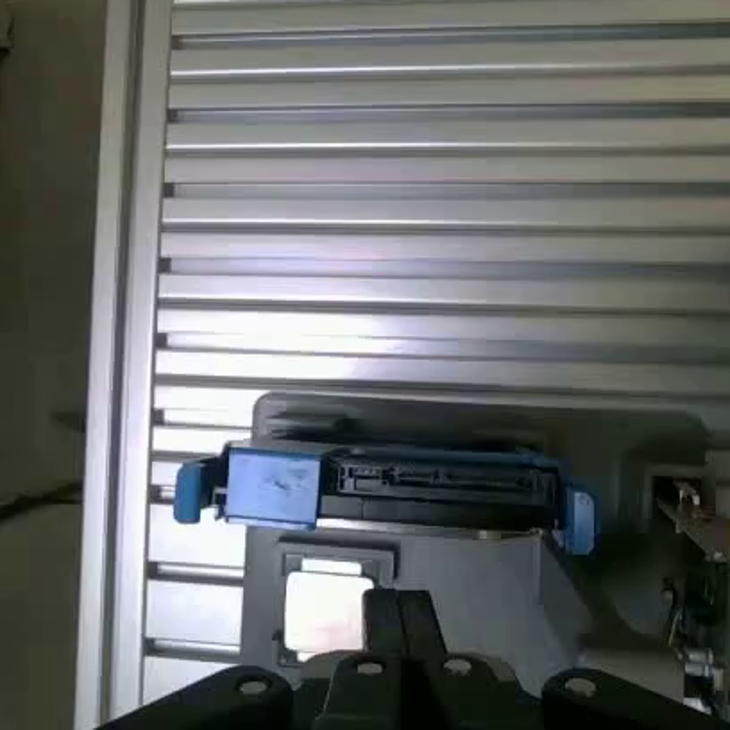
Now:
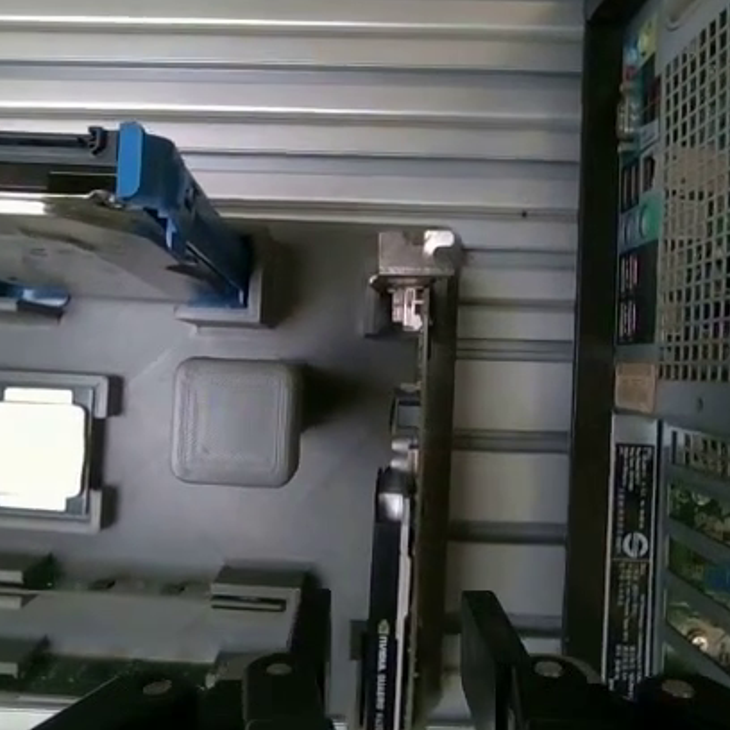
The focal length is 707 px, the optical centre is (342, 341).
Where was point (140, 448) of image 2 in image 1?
hidden
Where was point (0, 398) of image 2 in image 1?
[298, 568]
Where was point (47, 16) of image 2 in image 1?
[320, 219]
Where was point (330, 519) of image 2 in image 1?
hidden
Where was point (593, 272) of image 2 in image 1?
out of view
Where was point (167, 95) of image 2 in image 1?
[429, 290]
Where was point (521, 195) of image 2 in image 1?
out of view
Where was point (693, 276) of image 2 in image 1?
out of view
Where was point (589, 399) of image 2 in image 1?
out of view
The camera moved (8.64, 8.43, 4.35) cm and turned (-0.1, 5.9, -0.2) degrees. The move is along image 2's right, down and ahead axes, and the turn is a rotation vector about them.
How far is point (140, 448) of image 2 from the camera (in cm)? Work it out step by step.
Same point in image 1: hidden, so can't triangulate
Estimated depth ~ 30.3 cm
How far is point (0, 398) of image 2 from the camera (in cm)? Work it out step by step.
Same point in image 1: (298, 568)
Lens distortion: small
With the camera's turn undone = (298, 568) rotated by (0.1, -5.9, 0.2) degrees = (223, 569)
Parallax in x = 223 - 0 = 223 px
Pixels from centre = 223 - 342 = -119 px
Depth = (focal length * move right - pixels from centre * move ahead) / parallax = (707 * 8.64 - (-119) * 4.35) / 223 = (6108.48 - (-517.65)) / 223 = 6626.13 / 223 = 29.7 cm
